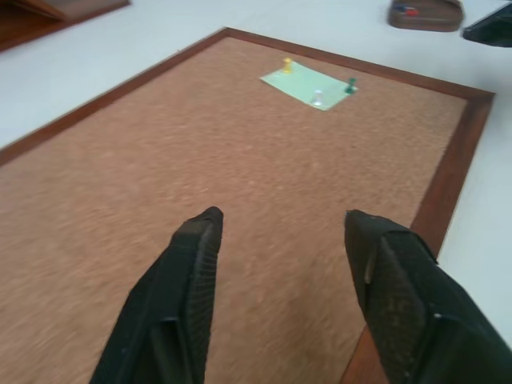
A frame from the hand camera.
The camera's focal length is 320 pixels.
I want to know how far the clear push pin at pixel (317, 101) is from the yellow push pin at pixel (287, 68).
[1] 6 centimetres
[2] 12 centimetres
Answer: 1
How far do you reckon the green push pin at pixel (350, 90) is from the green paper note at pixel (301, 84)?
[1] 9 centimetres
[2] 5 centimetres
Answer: 2
